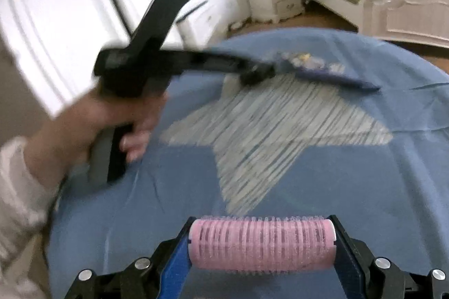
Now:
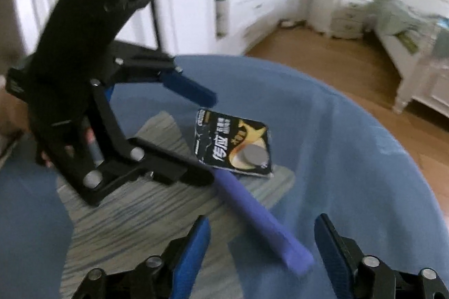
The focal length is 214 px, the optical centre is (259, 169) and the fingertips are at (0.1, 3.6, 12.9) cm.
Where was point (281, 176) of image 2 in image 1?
[336, 65]
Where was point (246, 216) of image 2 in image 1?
[334, 81]
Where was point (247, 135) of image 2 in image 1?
[304, 56]
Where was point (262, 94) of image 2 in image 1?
[289, 43]
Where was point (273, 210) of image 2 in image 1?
[344, 78]
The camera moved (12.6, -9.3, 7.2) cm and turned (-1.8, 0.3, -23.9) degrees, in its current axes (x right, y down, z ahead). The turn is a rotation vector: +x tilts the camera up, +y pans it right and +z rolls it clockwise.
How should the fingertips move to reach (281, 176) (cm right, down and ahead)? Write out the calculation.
Match in image 1: (336, 65)
Lens distortion: too large to triangulate
Depth ≈ 15.9 cm
Right of the camera = (x - centre x) × depth / focal length = (281 - 259) × 15.9 / 214 = 1.6 cm
Down from the camera = (y - centre y) × depth / focal length = (176 - 169) × 15.9 / 214 = 0.5 cm
From the fingertips = (right, down, depth) - fingertips = (1.6, 0.5, 15.9) - (0.1, 3.6, 12.9) = (1.5, -3.1, 3.0) cm
Is that point where the fingertips would close? no
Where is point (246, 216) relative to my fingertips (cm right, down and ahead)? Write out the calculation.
Match in image 1: (334, 81)
Lens distortion: too large to triangulate
Depth ≈ 13.6 cm
Right of the camera = (x - centre x) × depth / focal length = (246 - 259) × 13.6 / 214 = -0.8 cm
Down from the camera = (y - centre y) × depth / focal length = (216 - 169) × 13.6 / 214 = 3.0 cm
From the fingertips = (right, down, depth) - fingertips = (-0.8, 3.0, 13.6) - (0.1, 3.6, 12.9) = (-0.9, -0.6, 0.7) cm
Is that point where the fingertips would close? maybe
